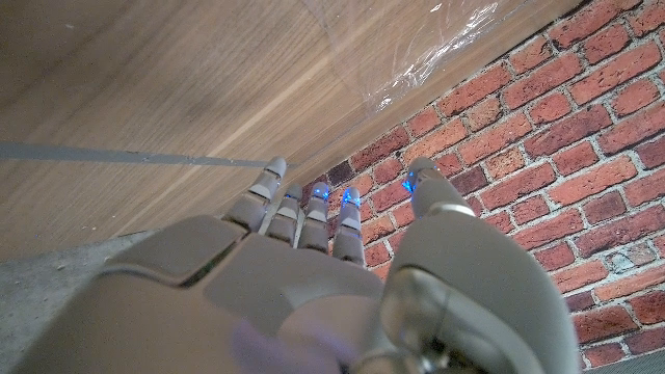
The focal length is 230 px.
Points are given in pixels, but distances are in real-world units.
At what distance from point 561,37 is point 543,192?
0.367m

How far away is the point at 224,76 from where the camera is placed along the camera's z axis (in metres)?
0.194

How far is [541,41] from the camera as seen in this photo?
601 millimetres

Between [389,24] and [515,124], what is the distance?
0.572 meters

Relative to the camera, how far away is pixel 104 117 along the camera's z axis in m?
0.169

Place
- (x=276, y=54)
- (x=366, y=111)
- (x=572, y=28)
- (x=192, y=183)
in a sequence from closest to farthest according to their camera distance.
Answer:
(x=276, y=54) → (x=192, y=183) → (x=366, y=111) → (x=572, y=28)

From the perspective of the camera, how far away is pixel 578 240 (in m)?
0.616

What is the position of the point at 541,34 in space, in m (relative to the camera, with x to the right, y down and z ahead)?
(0.533, -0.385, 0.601)

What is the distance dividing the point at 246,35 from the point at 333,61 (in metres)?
0.108

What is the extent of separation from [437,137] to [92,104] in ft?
2.323

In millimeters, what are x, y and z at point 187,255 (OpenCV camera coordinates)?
(-40, 15, 62)

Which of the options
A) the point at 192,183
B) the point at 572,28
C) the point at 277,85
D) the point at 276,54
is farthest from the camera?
the point at 572,28

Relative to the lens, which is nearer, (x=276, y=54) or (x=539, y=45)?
(x=276, y=54)

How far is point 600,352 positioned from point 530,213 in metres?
0.382

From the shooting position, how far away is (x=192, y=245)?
0.213 feet

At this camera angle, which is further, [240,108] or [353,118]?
[353,118]

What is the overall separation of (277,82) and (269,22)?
6.9 cm

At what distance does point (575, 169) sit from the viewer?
600 mm

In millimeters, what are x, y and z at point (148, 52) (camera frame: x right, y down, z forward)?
(-118, -83, 145)

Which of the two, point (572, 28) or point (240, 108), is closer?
point (240, 108)

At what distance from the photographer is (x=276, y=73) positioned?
0.224 m

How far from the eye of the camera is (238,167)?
1.234 ft

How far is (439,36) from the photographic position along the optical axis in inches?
13.12
